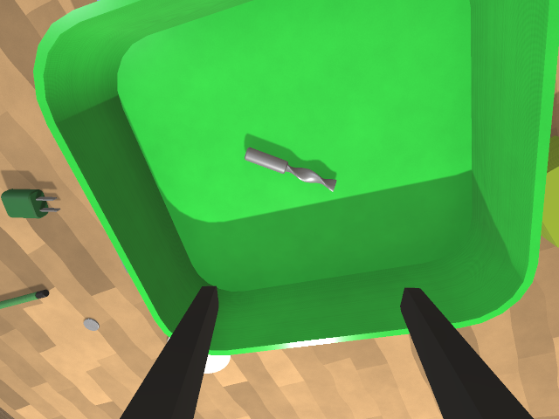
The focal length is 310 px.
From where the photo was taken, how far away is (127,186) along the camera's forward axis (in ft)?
0.865

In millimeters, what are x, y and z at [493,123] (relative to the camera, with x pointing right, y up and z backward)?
(159, 64, -227)

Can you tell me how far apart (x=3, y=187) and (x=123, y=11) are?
0.885 ft

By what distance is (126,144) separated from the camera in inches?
10.78

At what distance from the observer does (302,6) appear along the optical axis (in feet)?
0.771

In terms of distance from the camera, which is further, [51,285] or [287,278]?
[51,285]

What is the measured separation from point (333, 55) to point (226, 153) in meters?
0.125

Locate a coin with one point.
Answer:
(91,324)

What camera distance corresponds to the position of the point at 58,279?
37.8 cm

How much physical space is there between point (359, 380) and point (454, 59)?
38.7 cm

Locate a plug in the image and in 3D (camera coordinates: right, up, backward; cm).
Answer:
(26,203), at (-25.8, 0.6, -31.2)

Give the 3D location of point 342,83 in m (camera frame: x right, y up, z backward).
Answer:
(0.053, 0.106, -0.255)

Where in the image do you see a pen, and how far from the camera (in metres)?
(24,298), 0.385 metres

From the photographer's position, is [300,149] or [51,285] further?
[51,285]

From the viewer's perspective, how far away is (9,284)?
38.8cm

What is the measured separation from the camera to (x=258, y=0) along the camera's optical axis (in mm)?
236

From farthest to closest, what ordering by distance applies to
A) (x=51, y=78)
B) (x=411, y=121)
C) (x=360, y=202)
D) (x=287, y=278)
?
(x=287, y=278) > (x=360, y=202) > (x=411, y=121) > (x=51, y=78)

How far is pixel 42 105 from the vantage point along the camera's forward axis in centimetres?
20.0

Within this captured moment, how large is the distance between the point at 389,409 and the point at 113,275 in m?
0.414

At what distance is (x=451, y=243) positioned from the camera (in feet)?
1.016

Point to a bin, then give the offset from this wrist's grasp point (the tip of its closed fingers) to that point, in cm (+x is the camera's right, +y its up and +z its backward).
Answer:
(332, 106), offset (3.4, 12.2, -14.6)
